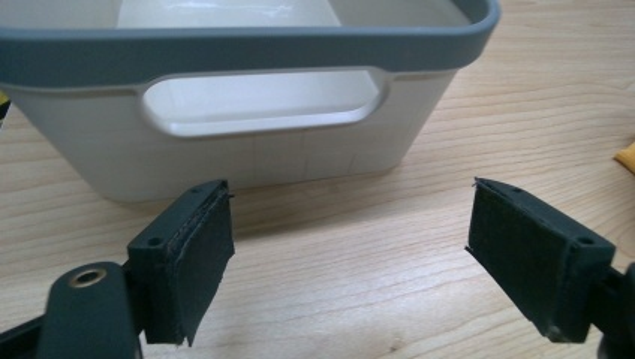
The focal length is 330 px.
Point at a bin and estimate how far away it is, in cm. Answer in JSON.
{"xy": [247, 141], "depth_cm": 13.3}
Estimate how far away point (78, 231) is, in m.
0.145
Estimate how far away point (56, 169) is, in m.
0.162
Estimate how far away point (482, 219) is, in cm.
9.2
